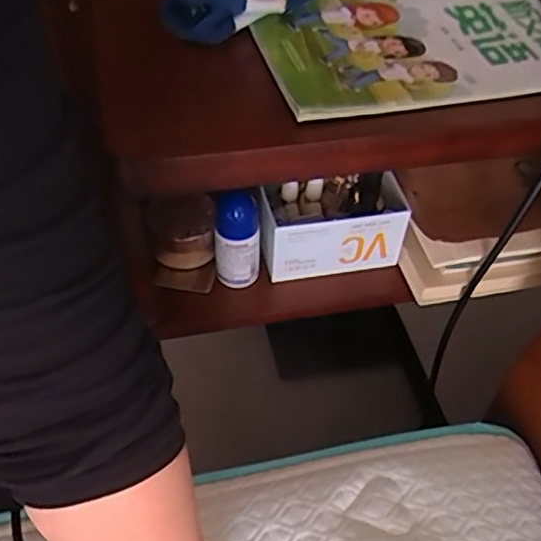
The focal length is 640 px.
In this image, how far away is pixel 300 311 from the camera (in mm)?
629

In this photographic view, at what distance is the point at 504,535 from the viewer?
468 millimetres

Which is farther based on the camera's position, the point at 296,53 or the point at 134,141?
the point at 296,53

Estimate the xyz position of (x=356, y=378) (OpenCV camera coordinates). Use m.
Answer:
(0.179, 0.226, 1.327)

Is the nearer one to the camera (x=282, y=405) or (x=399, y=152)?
(x=399, y=152)

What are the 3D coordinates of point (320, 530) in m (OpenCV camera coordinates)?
(0.038, 0.199, 0.478)

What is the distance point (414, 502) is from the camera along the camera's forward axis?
49.3 centimetres

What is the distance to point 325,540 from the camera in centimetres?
47.3

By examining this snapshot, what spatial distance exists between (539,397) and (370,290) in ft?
0.60

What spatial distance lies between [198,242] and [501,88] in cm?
28.7

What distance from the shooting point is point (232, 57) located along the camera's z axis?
0.53 m

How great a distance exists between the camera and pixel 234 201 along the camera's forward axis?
0.55 m

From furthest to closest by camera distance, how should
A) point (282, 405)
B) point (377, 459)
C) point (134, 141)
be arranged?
1. point (282, 405)
2. point (377, 459)
3. point (134, 141)

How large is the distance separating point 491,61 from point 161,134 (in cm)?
27.1

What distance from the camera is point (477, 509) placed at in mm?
484

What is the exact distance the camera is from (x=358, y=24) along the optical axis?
0.55m

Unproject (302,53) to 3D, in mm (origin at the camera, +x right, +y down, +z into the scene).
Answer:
(25, -170, 518)

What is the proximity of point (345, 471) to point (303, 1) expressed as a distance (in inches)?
15.29

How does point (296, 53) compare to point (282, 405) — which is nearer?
point (296, 53)

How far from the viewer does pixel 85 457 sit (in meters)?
0.27

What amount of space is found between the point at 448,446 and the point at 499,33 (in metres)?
0.35

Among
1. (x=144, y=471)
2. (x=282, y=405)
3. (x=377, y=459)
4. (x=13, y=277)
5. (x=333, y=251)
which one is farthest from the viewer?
(x=282, y=405)

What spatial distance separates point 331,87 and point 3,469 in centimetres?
34.4
